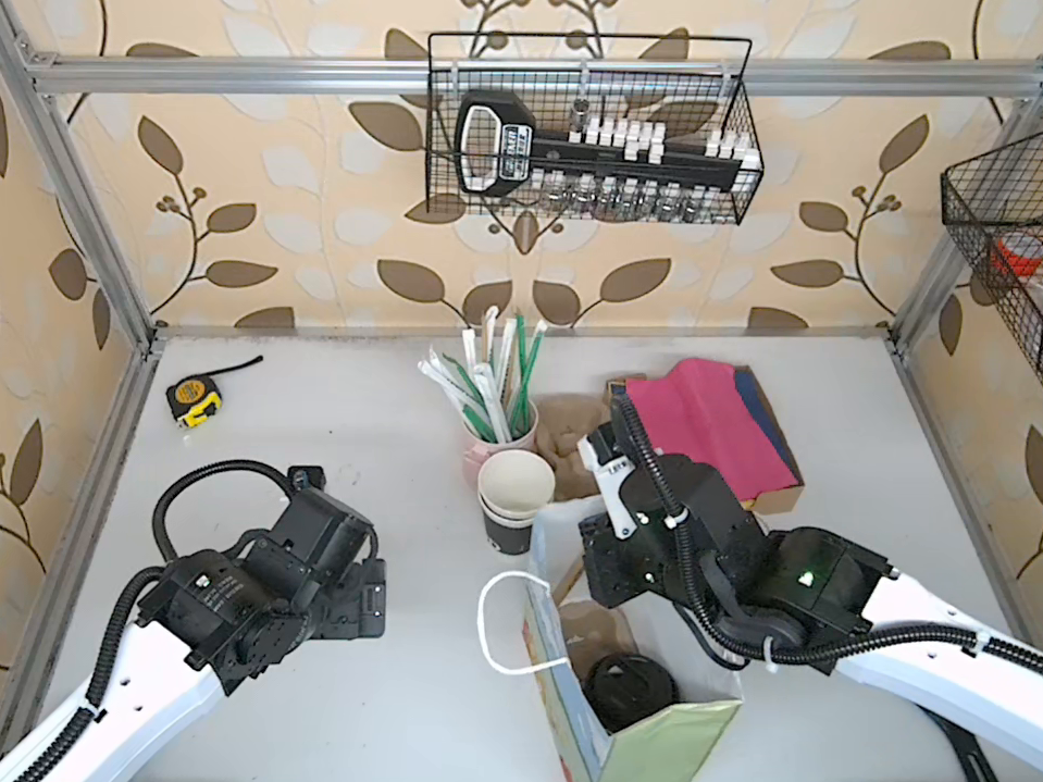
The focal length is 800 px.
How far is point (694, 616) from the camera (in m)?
0.547
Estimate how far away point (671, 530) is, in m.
0.523
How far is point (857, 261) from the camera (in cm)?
116.4
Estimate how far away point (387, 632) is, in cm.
71.0
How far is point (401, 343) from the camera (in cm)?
122.1
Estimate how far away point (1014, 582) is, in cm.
101.8
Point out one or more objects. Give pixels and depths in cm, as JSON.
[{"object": "pink cup with straws", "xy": [496, 412], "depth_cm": 89.1}]
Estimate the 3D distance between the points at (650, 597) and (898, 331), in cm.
86.0
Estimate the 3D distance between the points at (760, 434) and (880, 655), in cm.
60.7
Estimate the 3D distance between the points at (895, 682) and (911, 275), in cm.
87.4
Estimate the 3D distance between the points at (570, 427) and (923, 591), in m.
0.610
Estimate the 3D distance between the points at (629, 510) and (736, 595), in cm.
9.1
